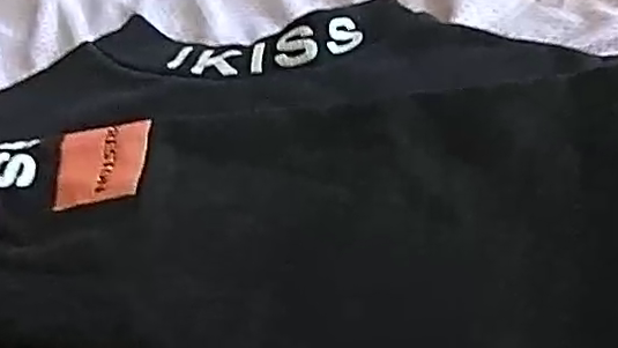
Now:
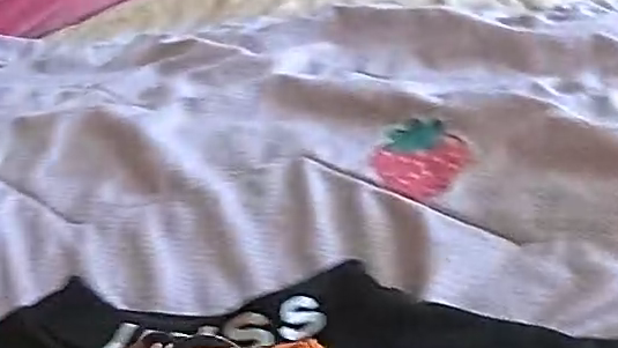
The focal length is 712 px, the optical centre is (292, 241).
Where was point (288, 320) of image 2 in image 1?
[332, 36]
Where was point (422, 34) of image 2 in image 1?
out of view
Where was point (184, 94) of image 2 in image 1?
out of view
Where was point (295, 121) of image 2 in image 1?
out of view
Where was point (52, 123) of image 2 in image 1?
out of view
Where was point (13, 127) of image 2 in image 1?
out of view
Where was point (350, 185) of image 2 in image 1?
out of view
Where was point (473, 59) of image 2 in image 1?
out of view
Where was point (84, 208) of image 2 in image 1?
out of view
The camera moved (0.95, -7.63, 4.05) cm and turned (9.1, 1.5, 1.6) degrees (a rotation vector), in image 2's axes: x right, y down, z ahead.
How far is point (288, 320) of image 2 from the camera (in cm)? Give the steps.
Same point in image 1: (332, 36)
Lens distortion: too large to triangulate
Depth by eye ≈ 29.4 cm
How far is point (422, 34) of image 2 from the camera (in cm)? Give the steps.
Same point in image 1: out of view, so can't triangulate
Depth by eye ≈ 48.8 cm
